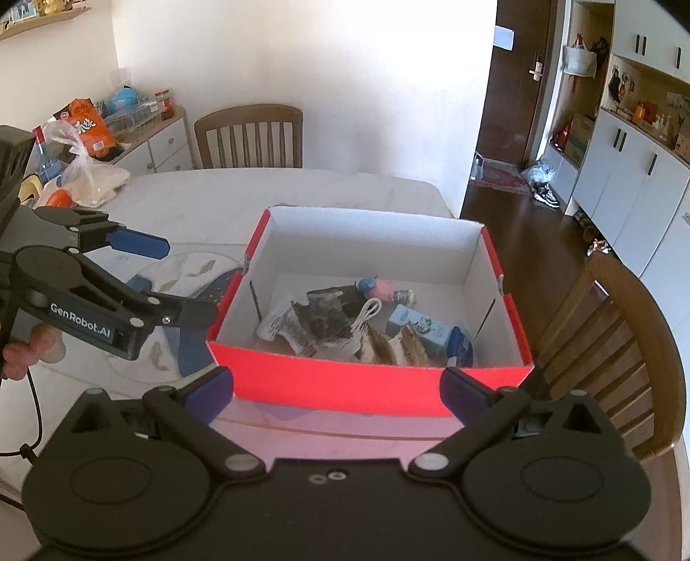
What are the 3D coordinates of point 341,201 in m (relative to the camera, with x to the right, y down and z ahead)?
(0.007, -0.176, 0.589)

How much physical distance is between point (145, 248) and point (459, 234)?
0.34m

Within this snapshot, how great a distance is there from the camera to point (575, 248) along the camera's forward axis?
1763 mm

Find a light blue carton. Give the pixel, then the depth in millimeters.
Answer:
(421,326), 343 millimeters

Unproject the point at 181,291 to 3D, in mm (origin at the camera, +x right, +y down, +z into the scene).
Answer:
(-225, -6, 426)

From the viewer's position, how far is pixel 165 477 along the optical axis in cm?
4.7

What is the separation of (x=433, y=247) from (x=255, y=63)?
1.12 m

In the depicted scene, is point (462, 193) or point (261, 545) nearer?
point (261, 545)

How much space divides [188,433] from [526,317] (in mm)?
1620

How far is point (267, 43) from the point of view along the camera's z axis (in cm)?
92.3

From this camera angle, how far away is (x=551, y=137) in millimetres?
2114

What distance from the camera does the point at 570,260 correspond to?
5.505 ft

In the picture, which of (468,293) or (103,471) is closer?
(103,471)

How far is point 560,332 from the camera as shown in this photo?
0.63m

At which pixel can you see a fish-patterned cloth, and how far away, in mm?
(190, 272), 452 mm

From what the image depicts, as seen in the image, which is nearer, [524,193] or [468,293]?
[468,293]

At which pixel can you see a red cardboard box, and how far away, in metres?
(345, 380), 0.249 metres

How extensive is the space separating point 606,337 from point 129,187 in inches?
46.43

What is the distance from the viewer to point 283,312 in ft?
1.19

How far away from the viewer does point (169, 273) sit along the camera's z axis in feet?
1.48
